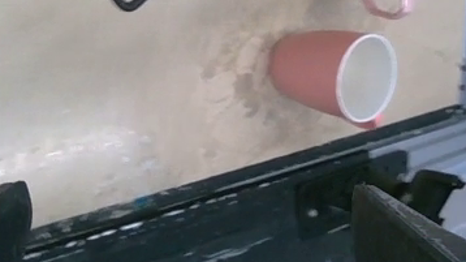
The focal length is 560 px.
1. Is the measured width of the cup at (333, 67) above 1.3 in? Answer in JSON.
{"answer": true}
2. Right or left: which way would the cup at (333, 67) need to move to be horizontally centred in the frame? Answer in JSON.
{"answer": "left"}
